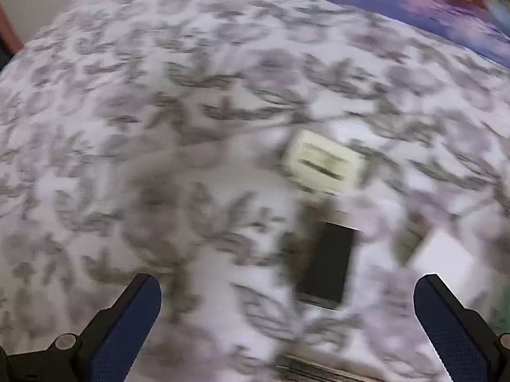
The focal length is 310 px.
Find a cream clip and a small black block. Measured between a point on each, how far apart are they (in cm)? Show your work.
Cream clip: at (325, 164), depth ≈ 23.1 cm
Small black block: at (327, 271), depth ≈ 18.3 cm
Offset in the image plane ≈ 7.0 cm
Depth offset = 23.1 − 18.3 = 4.8 cm
Distance = √(offset in the image plane² + depth offset²) = √(7.0² + 4.8²) = 8.5 cm
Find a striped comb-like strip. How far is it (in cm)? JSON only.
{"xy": [332, 379], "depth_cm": 17.4}
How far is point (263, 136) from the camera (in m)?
0.256
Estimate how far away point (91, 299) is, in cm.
20.9
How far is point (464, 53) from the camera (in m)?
0.318
